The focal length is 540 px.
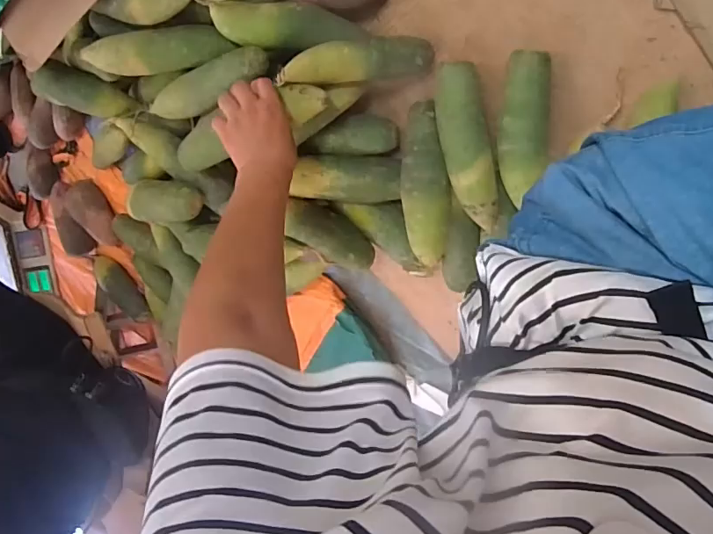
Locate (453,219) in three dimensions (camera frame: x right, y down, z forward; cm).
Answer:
(11.8, -5.9, 65.7)

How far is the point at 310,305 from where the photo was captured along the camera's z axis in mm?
906

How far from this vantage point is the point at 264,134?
530mm

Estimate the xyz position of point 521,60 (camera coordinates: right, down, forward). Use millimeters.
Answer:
(171, -228, 540)

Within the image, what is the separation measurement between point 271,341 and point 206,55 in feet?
1.411

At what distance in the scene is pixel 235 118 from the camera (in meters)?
0.549

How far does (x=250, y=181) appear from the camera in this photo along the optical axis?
487 mm

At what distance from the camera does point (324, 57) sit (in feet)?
1.892

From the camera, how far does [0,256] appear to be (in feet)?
3.886

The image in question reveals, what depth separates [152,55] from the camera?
61.9 centimetres

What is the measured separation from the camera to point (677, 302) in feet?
0.790

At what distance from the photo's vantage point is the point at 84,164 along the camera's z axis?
0.993 meters

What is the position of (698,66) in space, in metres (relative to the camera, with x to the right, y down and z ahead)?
(0.377, -0.237, 0.496)

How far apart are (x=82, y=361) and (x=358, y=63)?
710 millimetres
